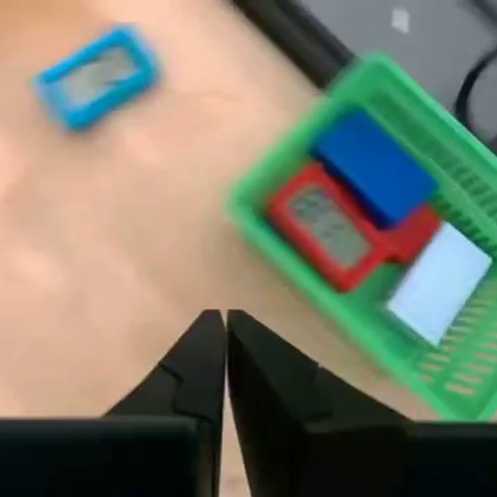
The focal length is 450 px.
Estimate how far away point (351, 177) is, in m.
0.230
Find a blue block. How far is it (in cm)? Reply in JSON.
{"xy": [363, 158], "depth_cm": 23.3}
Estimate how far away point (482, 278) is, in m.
0.245
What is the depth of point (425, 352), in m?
0.240
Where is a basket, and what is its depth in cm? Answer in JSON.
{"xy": [464, 373], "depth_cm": 21.7}
